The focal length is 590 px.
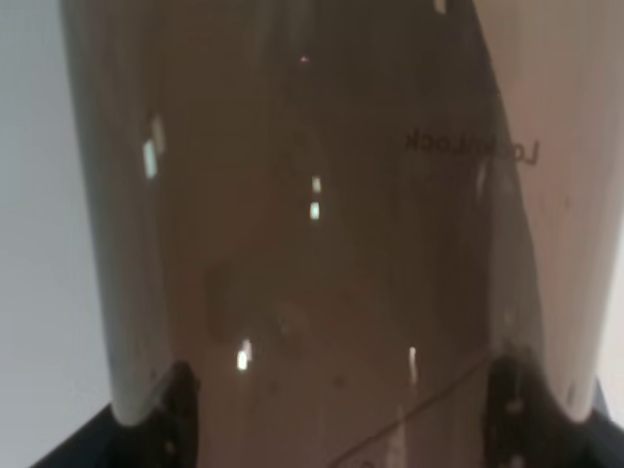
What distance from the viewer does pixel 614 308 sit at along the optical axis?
0.279 meters

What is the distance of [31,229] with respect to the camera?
0.261 metres

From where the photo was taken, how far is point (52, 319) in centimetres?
26.9

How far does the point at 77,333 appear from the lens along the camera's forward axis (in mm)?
271

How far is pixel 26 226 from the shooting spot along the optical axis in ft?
0.855

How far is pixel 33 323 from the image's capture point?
0.878 ft

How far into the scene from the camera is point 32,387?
271mm
